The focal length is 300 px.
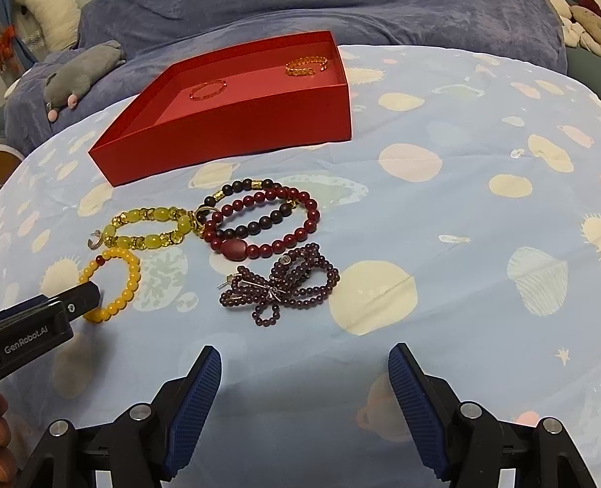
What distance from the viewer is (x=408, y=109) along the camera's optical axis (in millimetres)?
261

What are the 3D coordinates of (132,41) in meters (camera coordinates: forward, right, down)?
(1.075, -0.817, -1.023)

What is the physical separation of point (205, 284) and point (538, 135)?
0.324 m

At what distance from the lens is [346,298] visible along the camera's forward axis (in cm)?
15.1

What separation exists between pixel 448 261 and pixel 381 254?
0.038 meters

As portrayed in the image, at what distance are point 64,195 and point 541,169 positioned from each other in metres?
0.506

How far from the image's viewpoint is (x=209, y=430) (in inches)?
4.66

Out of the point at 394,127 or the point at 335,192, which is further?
the point at 394,127

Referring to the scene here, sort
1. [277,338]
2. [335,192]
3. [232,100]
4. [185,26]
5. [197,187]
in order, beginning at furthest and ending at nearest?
[185,26], [232,100], [197,187], [335,192], [277,338]

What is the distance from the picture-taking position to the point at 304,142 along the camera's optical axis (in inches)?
9.28

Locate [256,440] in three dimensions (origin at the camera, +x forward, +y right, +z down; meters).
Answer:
(0.113, -0.020, 0.086)

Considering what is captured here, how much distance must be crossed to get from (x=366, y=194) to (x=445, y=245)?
6.2cm

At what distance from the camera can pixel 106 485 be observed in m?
0.101

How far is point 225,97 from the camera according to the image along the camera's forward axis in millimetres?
346

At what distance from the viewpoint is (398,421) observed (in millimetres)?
109

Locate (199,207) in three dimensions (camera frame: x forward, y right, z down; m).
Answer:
(0.207, -0.071, -0.027)

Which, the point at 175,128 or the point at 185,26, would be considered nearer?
the point at 175,128

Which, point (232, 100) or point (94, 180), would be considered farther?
point (232, 100)

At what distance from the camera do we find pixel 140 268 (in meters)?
0.191

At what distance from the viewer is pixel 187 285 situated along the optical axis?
175 mm

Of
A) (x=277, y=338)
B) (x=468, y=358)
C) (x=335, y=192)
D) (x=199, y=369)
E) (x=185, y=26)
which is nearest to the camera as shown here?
(x=199, y=369)

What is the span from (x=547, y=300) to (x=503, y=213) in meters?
0.065

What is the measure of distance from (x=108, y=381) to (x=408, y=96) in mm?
355
